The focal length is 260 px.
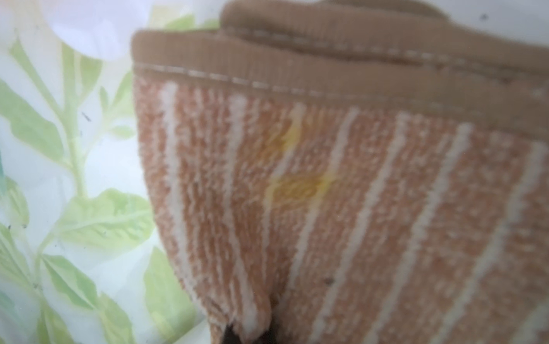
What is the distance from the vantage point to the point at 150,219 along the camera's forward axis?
10.9 cm

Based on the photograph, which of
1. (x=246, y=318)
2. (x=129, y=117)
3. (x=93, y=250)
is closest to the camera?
(x=246, y=318)

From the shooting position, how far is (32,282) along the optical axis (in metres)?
0.132

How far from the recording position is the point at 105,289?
0.407 ft

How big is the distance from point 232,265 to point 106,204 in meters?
0.071

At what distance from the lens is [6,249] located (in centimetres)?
12.9

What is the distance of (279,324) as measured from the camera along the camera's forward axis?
89mm

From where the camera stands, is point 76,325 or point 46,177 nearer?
point 46,177

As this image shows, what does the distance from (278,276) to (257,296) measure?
0.013 metres

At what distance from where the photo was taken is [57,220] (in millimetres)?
118

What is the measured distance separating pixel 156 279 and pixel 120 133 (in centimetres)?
6.4

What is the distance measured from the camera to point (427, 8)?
3.00 inches

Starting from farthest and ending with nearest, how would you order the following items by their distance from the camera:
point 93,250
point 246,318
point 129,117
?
point 93,250
point 129,117
point 246,318

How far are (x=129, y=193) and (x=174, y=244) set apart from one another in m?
0.039

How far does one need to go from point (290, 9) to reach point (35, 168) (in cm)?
13.0

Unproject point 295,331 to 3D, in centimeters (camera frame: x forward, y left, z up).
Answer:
(8.9, -0.7, -5.0)

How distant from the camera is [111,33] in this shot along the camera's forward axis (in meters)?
0.091

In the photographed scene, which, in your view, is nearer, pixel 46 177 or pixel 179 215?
pixel 179 215

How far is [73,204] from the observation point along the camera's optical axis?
0.374ft

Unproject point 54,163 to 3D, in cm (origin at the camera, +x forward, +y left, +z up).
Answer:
(10.9, 10.1, 0.3)

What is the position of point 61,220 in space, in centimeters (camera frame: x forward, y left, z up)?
(11.7, 10.4, -2.2)

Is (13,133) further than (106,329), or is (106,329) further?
(106,329)

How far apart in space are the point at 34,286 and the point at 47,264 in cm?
2.0
